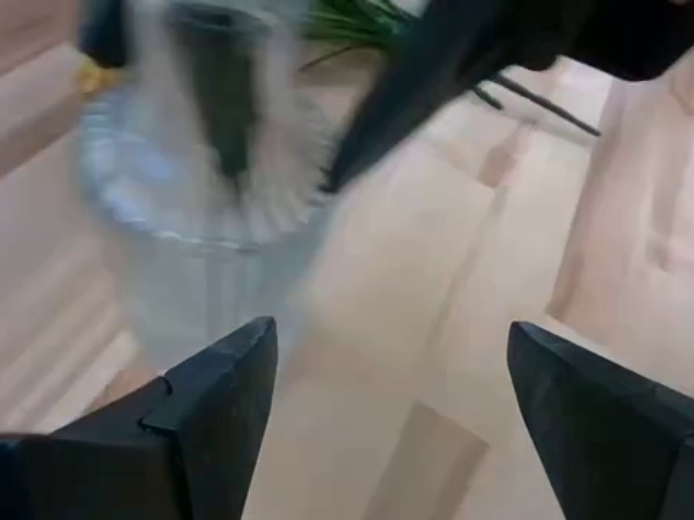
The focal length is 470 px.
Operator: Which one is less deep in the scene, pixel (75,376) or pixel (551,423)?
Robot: pixel (551,423)
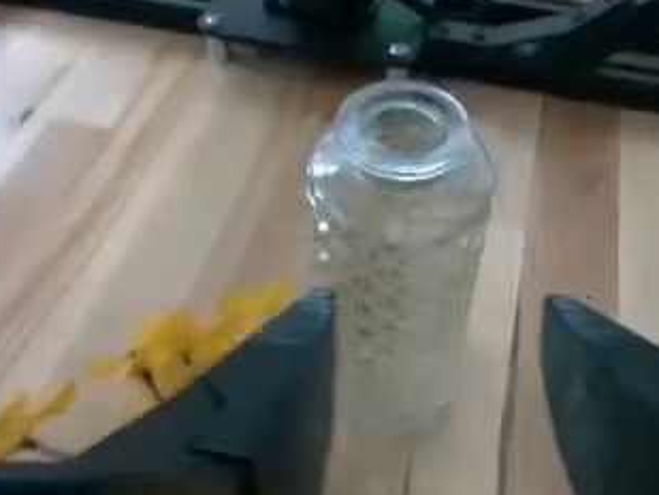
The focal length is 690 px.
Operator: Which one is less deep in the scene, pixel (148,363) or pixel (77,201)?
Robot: pixel (148,363)
